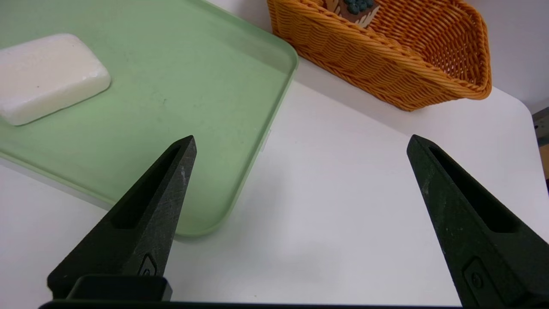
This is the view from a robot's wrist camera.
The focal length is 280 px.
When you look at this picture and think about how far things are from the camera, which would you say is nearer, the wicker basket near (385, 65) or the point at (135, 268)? the point at (135, 268)
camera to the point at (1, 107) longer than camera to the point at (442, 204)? yes
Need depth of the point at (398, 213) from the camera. ~30.2 centimetres
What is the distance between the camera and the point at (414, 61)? ~28.9 centimetres
